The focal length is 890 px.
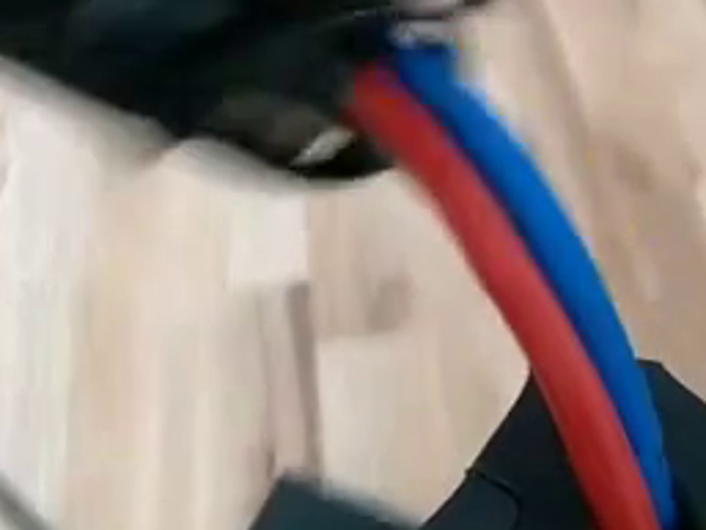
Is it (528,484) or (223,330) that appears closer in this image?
(528,484)

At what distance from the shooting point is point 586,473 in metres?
0.07

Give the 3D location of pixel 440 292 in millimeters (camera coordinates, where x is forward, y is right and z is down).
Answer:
(361, 36, 11)

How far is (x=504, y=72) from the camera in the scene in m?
0.44

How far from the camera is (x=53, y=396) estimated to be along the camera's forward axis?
0.35m

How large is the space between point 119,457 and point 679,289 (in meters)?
0.22

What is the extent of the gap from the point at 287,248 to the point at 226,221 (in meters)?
0.03

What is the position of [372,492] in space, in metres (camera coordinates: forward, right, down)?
(0.313, 0.008, 0.079)

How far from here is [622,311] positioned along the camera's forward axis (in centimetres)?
34.5

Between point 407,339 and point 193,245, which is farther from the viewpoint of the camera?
point 193,245

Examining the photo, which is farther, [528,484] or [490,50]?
[490,50]

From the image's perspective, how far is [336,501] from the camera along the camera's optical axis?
0.31m

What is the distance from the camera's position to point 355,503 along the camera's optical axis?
310 mm

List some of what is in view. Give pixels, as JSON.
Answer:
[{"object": "cables", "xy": [531, 303]}]

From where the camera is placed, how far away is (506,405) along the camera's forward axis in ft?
1.07

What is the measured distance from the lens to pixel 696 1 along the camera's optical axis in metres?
0.46

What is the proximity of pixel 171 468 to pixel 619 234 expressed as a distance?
7.79 inches

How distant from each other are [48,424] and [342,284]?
0.12 metres
